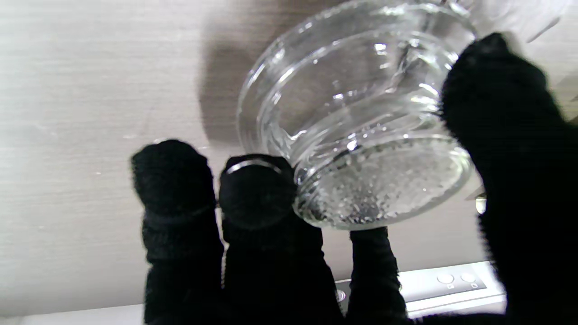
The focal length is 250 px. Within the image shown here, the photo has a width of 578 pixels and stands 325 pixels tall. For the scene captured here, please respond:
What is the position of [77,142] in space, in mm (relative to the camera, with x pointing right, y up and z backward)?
(-98, 8, -110)

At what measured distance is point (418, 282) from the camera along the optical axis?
43.0 centimetres

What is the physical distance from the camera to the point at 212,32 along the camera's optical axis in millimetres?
80

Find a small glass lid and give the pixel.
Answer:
(370, 148)

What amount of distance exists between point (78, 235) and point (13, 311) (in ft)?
1.09

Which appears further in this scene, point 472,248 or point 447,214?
point 472,248

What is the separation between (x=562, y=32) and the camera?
95mm

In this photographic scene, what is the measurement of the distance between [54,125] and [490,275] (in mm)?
612

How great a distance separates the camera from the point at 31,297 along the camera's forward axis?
294 mm

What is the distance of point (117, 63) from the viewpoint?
0.274 feet

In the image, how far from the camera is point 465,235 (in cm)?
29.6

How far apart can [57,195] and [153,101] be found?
98 millimetres

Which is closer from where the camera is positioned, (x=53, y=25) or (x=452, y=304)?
(x=53, y=25)

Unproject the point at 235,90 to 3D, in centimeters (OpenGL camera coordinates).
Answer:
(-2.3, 2.8, -9.7)

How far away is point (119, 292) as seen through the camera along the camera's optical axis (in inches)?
12.48

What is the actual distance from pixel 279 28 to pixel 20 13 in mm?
75

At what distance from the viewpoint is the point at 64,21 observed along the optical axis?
2.83 inches

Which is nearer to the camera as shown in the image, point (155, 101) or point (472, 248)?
point (155, 101)
